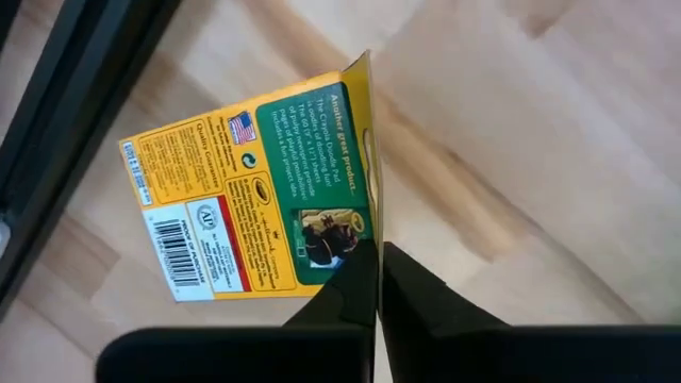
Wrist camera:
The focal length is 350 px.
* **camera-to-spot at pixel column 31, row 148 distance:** 0.136 meters
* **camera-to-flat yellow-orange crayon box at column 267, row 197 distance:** 0.120 meters
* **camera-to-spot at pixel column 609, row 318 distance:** 0.151 meters
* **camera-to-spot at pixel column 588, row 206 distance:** 0.136 meters
